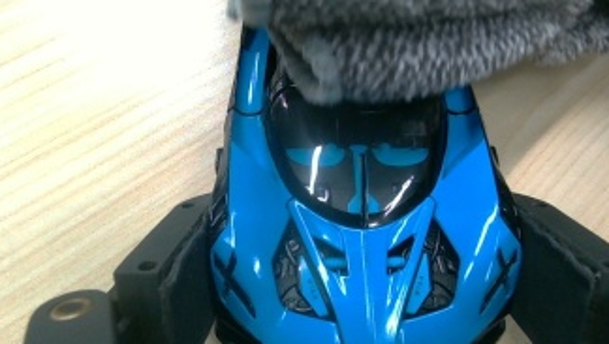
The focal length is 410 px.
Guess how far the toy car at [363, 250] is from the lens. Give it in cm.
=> 7.5 centimetres.
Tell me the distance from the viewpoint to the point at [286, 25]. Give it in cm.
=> 7.9 centimetres.
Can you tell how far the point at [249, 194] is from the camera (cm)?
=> 8.1 centimetres.
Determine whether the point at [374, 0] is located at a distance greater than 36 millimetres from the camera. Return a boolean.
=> True
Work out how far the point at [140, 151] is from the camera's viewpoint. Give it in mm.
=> 128 millimetres.
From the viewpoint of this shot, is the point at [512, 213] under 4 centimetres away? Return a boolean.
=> False
